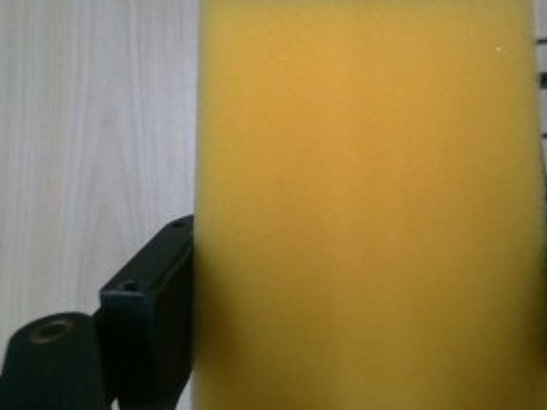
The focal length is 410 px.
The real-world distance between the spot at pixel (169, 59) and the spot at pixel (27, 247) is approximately 0.11m.
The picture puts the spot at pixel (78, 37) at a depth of 0.21m.
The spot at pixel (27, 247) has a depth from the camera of 0.20m.
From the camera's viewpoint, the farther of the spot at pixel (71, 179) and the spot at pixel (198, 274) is the spot at pixel (71, 179).
